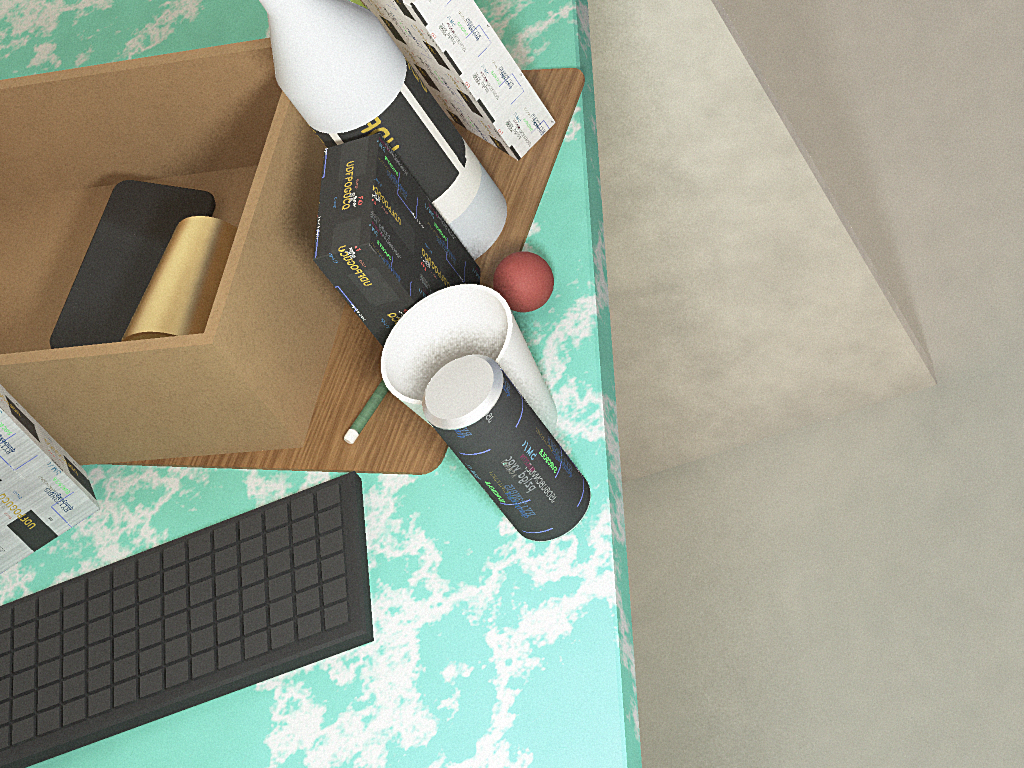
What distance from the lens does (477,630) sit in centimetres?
184.4

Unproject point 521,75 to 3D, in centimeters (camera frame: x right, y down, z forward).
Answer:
(0.6, -20.8, 203.3)

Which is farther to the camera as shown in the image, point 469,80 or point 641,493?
point 641,493

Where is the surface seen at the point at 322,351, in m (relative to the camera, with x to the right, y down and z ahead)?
(-0.127, -0.022, 2.029)

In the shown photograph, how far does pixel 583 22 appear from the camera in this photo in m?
2.14

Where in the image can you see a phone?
[124,259]

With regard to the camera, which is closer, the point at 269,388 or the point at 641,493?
the point at 269,388

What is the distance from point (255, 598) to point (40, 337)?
356mm

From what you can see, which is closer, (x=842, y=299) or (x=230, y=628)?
(x=230, y=628)

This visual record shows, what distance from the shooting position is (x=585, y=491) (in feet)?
6.08

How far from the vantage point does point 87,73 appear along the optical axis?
2.13 metres

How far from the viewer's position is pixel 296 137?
202.2cm

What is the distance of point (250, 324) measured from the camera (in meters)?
1.95

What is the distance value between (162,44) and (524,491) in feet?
2.17

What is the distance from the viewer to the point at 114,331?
82.74 inches

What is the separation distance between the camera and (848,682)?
274.5 centimetres

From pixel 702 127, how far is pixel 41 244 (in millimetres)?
648

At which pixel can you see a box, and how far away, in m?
[383, 235], 1.883 m

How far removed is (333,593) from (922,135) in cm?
137.0
